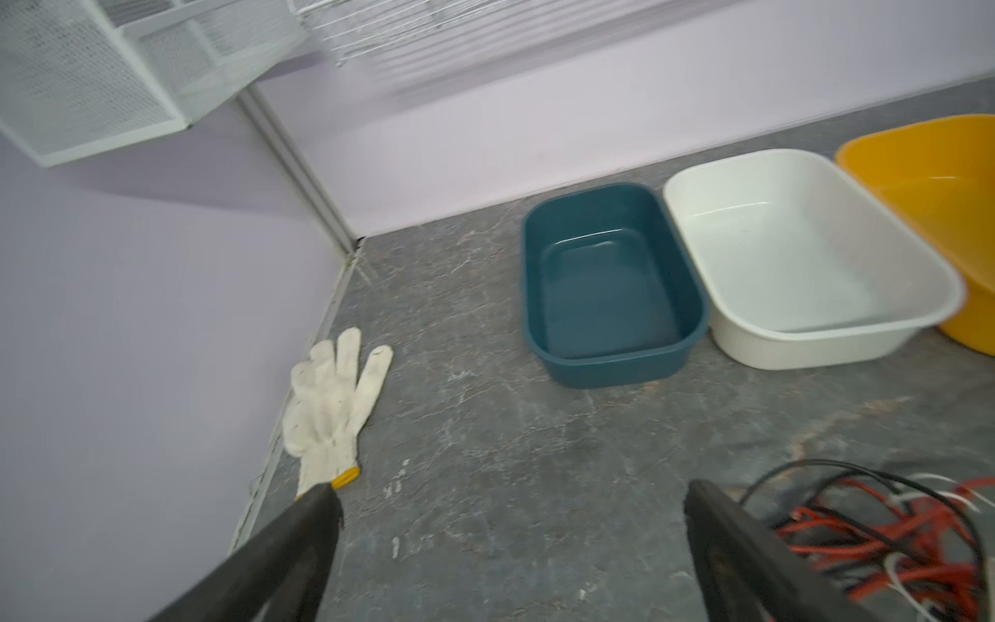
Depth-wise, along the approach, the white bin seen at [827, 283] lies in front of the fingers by twenty-six centimetres.
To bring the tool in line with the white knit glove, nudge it left.
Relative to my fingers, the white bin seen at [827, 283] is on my right.
